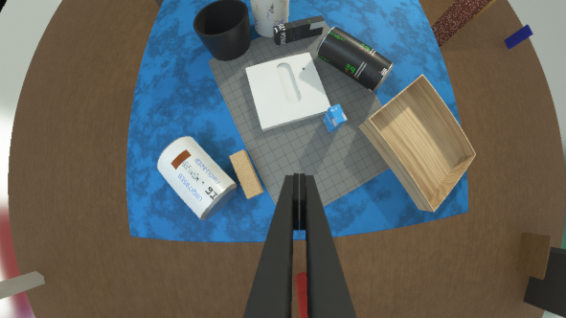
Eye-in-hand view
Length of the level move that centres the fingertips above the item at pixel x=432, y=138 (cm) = 24.9
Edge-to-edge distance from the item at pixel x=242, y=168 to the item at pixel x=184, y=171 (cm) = 0.6
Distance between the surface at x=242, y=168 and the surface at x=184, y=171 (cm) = 8.7
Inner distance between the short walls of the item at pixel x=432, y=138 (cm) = 18.6
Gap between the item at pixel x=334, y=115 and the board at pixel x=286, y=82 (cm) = 0.6
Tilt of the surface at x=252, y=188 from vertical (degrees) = 89
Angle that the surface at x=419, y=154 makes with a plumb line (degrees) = 90
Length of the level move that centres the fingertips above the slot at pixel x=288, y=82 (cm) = 17.1
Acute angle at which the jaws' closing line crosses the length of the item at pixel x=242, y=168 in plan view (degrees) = 65
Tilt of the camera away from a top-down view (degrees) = 7
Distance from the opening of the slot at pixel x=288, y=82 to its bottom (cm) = 0.5
